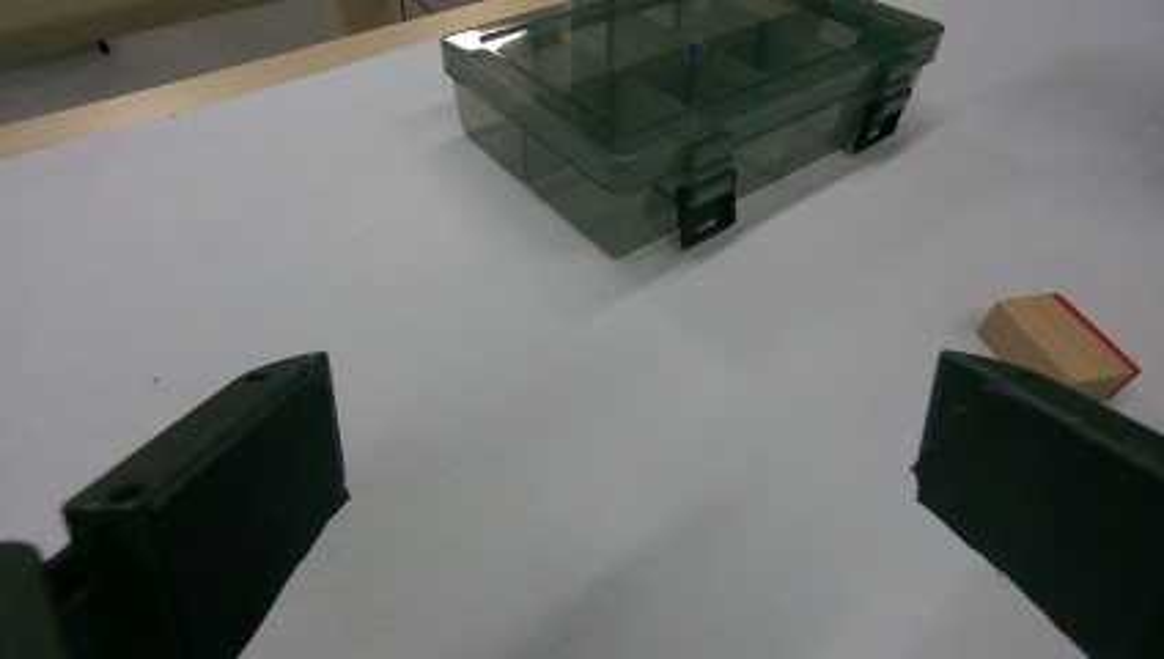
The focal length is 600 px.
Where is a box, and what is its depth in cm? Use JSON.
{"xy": [649, 102], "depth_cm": 23.7}
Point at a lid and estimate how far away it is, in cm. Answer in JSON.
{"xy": [624, 75], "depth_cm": 25.1}
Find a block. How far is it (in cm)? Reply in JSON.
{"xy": [1041, 336], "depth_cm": 19.3}
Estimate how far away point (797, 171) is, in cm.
28.3
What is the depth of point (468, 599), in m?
0.151
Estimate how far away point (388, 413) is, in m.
0.189
